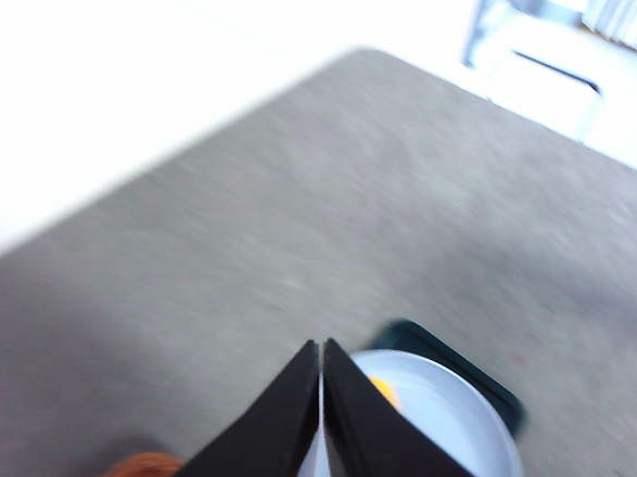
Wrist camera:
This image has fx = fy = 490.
Input: In this picture, how far from the camera is the spot at pixel (0, 339), in meters?
Output: That's 0.519 meters.
Input: Is the spot at pixel (162, 414) at less than 0.2 meters from the camera?
Output: no
Input: Guess how far the spot at pixel (616, 318) is from the lens. [meters]
Output: I'd estimate 0.611 meters.
Input: From the camera, how far is the spot at pixel (552, 285), in meters?
Output: About 0.636 meters.
Input: I'm trying to figure out if the spot at pixel (545, 151) or the spot at pixel (575, 474) is closer to the camera. Which?
Output: That's the spot at pixel (575, 474).
Input: Find the distance between the spot at pixel (371, 473) and the camera. [meters]
Output: I'd say 0.069 meters.
